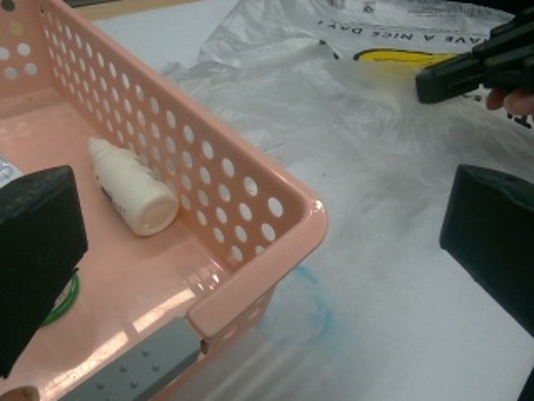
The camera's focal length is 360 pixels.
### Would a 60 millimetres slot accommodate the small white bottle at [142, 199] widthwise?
Yes.

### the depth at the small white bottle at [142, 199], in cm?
19.4 centimetres.

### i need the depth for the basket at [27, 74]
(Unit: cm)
28.8 centimetres.

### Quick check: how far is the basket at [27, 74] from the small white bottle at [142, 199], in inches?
7.2 inches.

